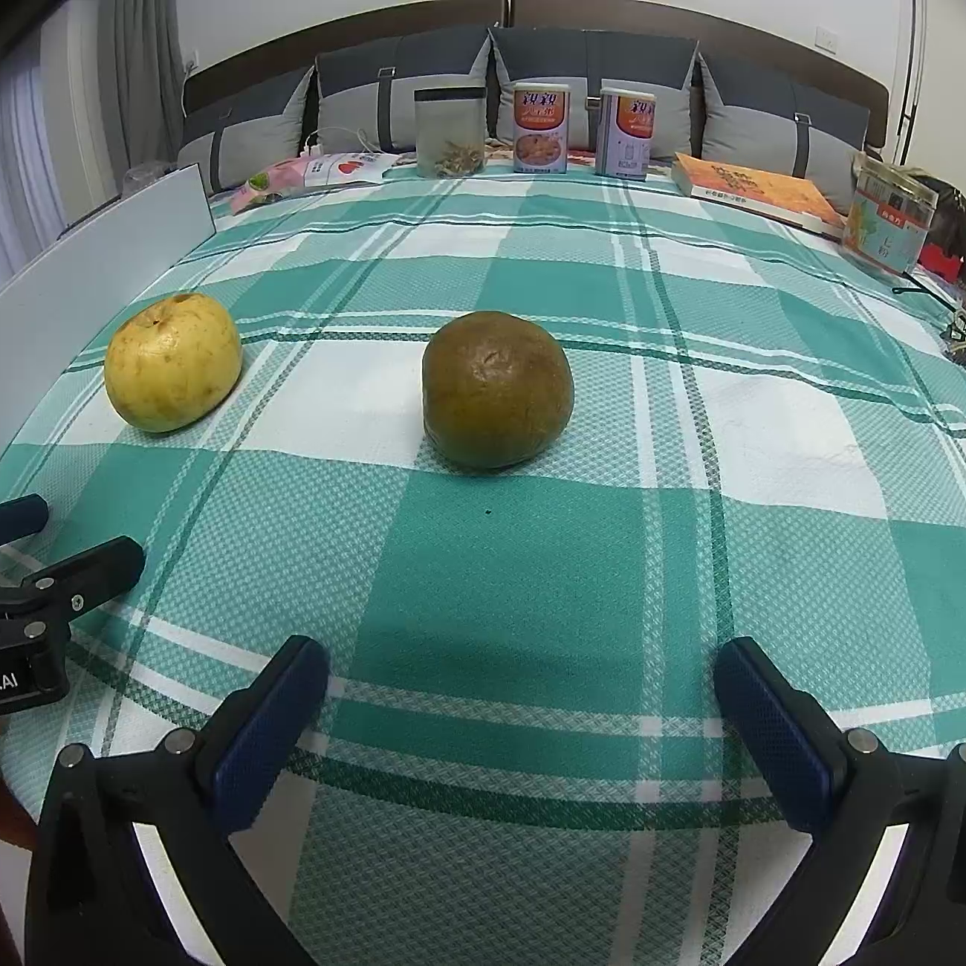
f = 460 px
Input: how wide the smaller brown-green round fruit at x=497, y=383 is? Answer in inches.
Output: About 1.7 inches
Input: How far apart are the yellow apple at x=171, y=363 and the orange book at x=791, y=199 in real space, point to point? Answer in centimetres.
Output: About 60.7 centimetres
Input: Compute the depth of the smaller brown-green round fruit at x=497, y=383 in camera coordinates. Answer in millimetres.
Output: About 117 millimetres
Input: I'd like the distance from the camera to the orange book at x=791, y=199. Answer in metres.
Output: About 0.378 metres
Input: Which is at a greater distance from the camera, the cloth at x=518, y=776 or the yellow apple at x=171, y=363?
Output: The yellow apple
